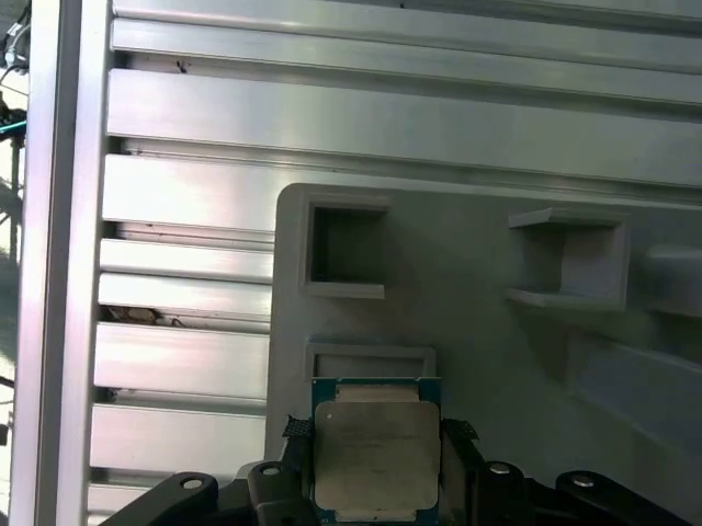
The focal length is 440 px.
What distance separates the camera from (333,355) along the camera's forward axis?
0.624 ft

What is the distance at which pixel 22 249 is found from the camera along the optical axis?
201mm

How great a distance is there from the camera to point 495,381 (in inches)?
8.02

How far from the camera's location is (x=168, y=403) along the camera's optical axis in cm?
20.8

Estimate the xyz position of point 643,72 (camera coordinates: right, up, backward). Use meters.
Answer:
(0.141, 0.094, -0.206)

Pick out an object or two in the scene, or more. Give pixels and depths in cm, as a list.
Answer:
- fixture plate (473, 263): 20.0 cm

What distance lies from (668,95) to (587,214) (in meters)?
0.098

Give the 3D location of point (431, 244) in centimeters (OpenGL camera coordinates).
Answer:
(3.8, 1.1, -20.0)

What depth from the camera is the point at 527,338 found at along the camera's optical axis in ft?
0.666

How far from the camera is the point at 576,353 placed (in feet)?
0.656

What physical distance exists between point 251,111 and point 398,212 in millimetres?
83

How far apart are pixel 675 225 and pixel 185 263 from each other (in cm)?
23.2

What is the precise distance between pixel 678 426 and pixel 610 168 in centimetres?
12.2

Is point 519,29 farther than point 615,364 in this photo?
Yes

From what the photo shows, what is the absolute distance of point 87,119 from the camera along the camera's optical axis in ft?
0.654

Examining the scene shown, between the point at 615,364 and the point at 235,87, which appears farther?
the point at 235,87

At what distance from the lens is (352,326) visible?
20.0 centimetres
